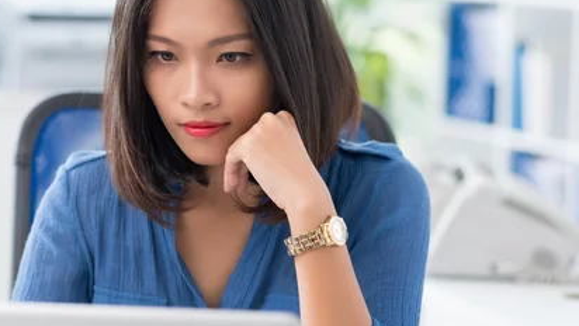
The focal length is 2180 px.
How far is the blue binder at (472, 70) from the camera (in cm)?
644.8
